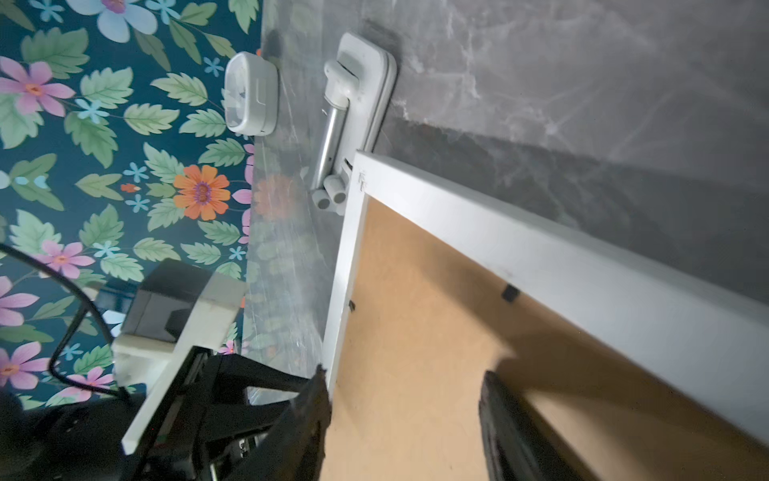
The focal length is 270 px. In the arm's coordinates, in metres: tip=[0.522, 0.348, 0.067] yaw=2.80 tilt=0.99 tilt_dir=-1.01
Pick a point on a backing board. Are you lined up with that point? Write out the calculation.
Backing board: pixel (415, 312)
Spot straight below the gripper: (450, 364)
Gap right in the image ≈ -0.019 m
Gap up in the image ≈ 0.018 m
Image right, in the arm's axes = (cos(yaw), sin(yaw)) = (cos(2.80), sin(2.80)) = (-0.942, 0.335)
Image up, in the arm's axes = (-sin(yaw), cos(yaw)) = (-0.335, -0.942)
Move = gap right × image right + gap up × image up = -0.019 × (-0.942, 0.335) + 0.018 × (-0.335, -0.942) = (0.012, -0.023) m
Goal = tip + move = (0.522, 0.348) + (0.012, -0.023) = (0.534, 0.325) m
Distance to move = √(0.012² + (-0.023)²) = 0.026 m
Lined up (within 0.02 m)? 0.026 ≥ 0.02, so no
